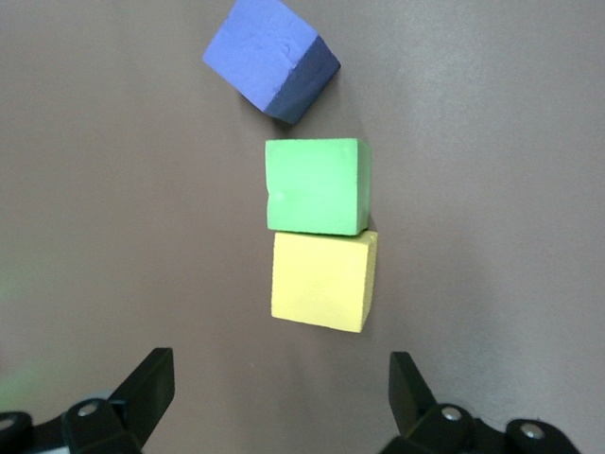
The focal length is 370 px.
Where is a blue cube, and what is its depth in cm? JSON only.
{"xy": [266, 51], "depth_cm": 23.1}
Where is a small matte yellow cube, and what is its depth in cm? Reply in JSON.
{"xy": [322, 271], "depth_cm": 24.0}
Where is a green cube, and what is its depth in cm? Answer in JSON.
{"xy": [318, 177], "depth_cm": 23.1}
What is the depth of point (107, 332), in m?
0.38
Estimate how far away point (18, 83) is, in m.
0.38
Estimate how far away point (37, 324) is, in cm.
41.4
